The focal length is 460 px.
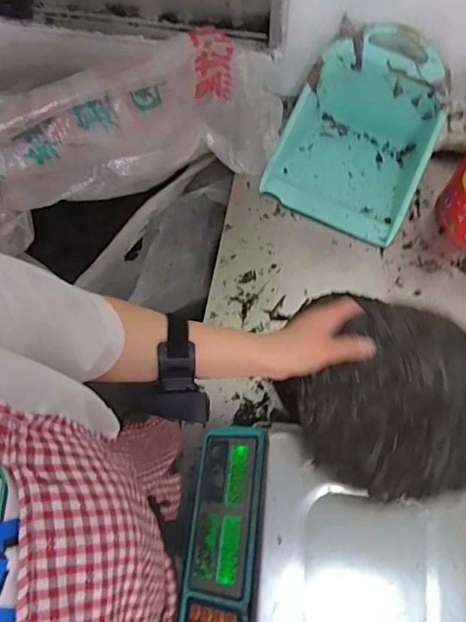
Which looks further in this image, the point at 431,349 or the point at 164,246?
the point at 164,246

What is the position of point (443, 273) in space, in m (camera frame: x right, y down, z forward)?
(0.357, -0.063, 0.768)

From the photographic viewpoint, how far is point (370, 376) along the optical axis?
0.47 m

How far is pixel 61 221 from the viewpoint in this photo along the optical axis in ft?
2.90

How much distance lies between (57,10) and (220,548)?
0.93 meters

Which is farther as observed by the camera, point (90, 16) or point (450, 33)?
point (90, 16)

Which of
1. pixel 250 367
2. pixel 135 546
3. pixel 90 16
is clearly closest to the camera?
pixel 135 546

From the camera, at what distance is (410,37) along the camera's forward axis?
0.74 m

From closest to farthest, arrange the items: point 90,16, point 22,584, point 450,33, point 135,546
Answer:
point 22,584 → point 135,546 → point 450,33 → point 90,16

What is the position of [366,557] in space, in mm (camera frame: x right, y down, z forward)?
(144, 266, 480)

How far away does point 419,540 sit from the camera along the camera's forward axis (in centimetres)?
47.5

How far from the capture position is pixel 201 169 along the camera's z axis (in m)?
0.87

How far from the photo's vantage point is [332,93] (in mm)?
828

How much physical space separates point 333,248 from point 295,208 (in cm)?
9.8

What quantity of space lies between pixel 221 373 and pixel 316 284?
1.183ft

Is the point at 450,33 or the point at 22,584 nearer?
the point at 22,584

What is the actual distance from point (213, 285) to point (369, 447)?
414 mm

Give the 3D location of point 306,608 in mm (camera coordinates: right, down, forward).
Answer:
(78, 314, 471)

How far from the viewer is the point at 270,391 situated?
71.1 cm

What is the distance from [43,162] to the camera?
0.69m

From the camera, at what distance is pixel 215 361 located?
453 mm

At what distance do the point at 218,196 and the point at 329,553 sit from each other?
62.5 cm

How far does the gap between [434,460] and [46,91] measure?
2.141ft
